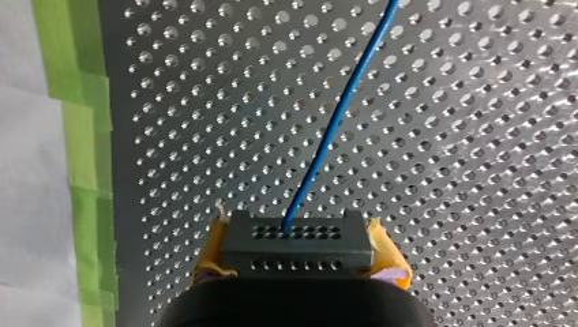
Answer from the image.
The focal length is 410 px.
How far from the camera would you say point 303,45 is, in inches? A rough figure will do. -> Approximately 12 in.
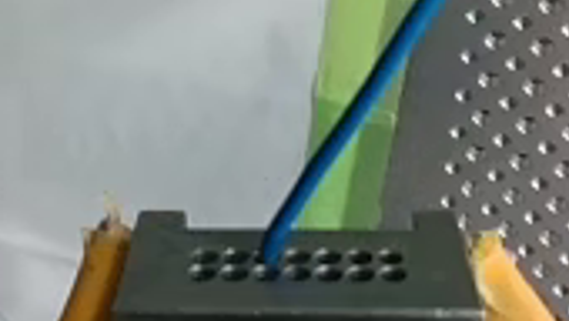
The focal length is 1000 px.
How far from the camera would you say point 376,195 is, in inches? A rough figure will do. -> Approximately 20 in.
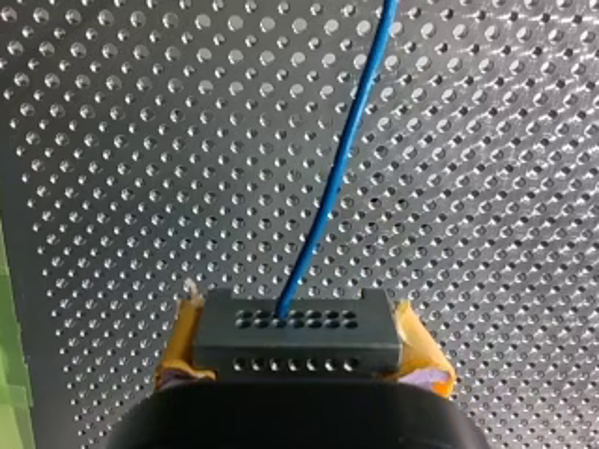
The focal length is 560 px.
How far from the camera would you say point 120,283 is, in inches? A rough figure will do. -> Approximately 18 in.
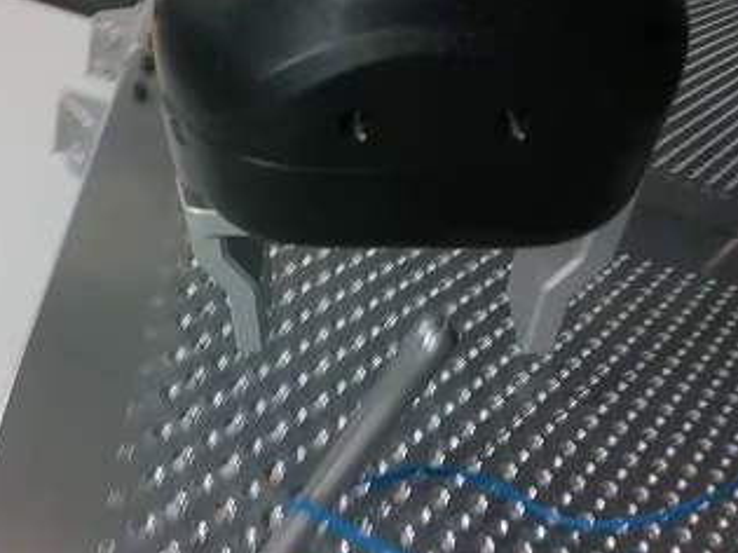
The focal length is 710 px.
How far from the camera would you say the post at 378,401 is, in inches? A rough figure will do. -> Approximately 8 in.
